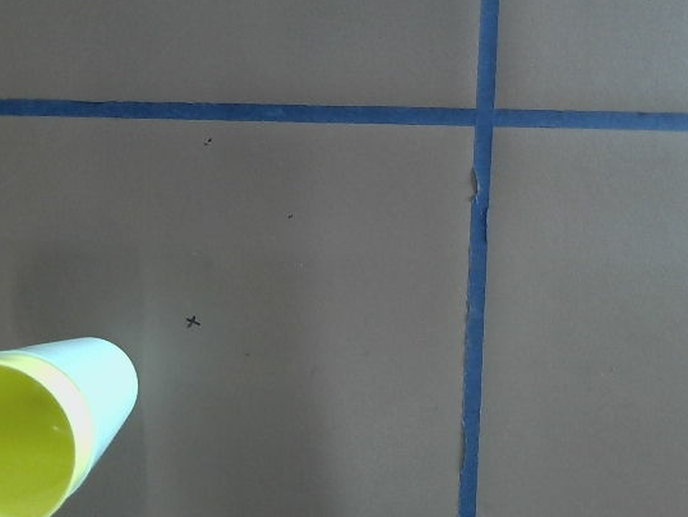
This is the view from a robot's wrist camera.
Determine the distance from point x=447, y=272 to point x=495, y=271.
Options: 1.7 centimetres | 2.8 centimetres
2.8 centimetres
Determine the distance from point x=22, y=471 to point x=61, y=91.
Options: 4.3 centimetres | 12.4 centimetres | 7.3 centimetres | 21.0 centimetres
21.0 centimetres
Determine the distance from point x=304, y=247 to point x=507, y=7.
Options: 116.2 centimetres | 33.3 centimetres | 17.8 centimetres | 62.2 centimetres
17.8 centimetres
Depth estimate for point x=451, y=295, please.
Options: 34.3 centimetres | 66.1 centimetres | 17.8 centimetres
34.3 centimetres
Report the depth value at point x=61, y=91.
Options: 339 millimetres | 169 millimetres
339 millimetres
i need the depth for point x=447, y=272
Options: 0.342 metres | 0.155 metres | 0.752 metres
0.342 metres
